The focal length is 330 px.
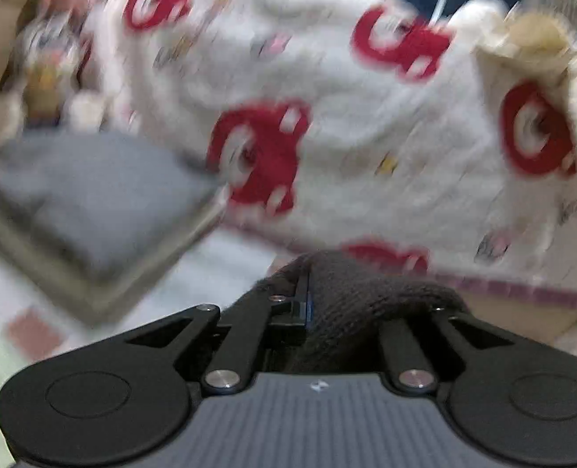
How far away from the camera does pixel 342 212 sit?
2.084ft

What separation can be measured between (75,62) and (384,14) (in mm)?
679

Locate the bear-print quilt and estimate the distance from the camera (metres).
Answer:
(358,119), 0.582 metres

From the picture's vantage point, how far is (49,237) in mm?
310

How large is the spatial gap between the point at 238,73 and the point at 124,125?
11.57 inches

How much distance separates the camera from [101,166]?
0.394 meters

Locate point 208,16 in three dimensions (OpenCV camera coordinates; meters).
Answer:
(-0.194, -0.490, 0.626)

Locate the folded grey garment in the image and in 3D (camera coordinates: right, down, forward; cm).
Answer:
(93, 194), at (-22.8, -4.2, 33.7)

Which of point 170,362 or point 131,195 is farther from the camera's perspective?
point 131,195

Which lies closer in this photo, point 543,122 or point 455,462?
point 455,462

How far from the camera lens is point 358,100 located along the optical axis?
0.575 m

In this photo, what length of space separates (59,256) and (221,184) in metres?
0.280

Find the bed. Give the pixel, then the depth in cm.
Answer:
(234, 251), 58.7 cm

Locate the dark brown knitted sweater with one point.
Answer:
(358, 291)

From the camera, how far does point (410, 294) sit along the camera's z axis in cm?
9.1

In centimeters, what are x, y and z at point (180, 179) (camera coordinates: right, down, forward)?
(-16.0, -7.8, 46.7)

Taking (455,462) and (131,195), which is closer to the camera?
(455,462)

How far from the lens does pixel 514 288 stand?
0.572 meters

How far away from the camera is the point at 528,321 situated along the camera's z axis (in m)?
0.590

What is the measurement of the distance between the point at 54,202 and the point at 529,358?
1.345 feet

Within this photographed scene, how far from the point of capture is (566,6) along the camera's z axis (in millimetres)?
1517
